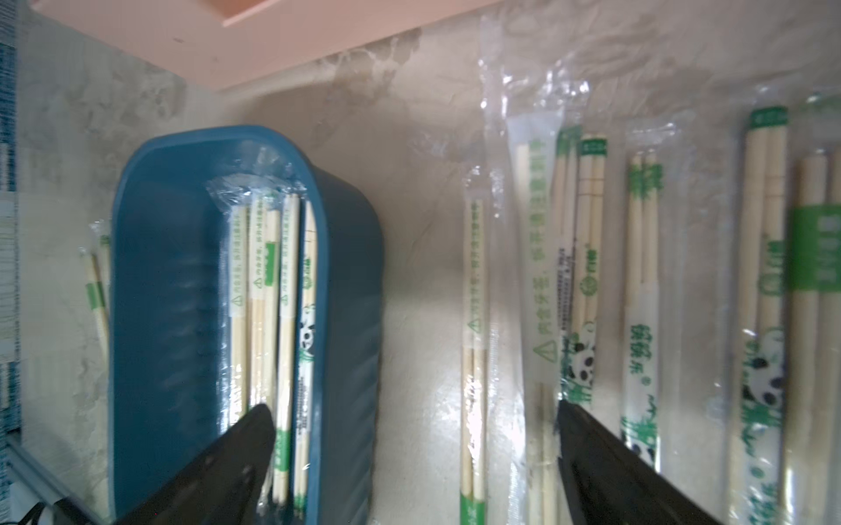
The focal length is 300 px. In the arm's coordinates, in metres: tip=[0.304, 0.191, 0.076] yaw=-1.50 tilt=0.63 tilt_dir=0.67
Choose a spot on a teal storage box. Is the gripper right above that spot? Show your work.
Teal storage box: at (171, 228)
Where the gripper would land: (462, 372)
Error right in the picture ≈ -0.200 m
Error up in the picture ≈ 0.075 m
Picture right, in the arm's axes = (cos(yaw), sin(yaw)) = (cos(-1.50), sin(-1.50)) = (0.071, -0.997)
Picture up, in the arm's axes = (-sin(yaw), cos(yaw)) = (0.997, 0.071)
Move = error right × picture right + error up × picture up = -0.200 × (0.071, -0.997) + 0.075 × (0.997, 0.071) = (0.061, 0.205) m
Target = tip + move = (0.304, 0.191) + (0.061, 0.205) = (0.365, 0.396) m
Length of the move = √(0.061² + 0.205²) = 0.214 m
Lined up (within 0.02 m)? 0.214 ≥ 0.02, so no
